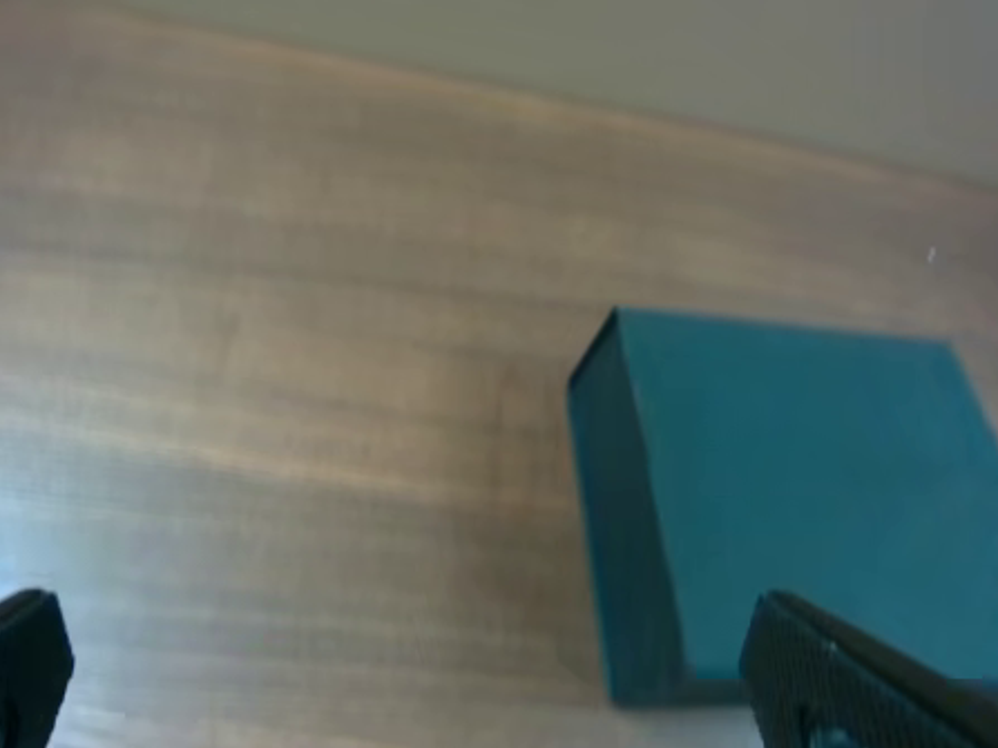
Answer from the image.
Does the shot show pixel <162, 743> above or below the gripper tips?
below
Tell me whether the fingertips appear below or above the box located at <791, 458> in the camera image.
below
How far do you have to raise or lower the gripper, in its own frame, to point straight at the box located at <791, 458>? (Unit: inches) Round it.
down 5 in
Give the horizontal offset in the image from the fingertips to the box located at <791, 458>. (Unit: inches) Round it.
right 7 in
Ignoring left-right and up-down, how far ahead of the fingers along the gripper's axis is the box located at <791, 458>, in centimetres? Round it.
22 cm
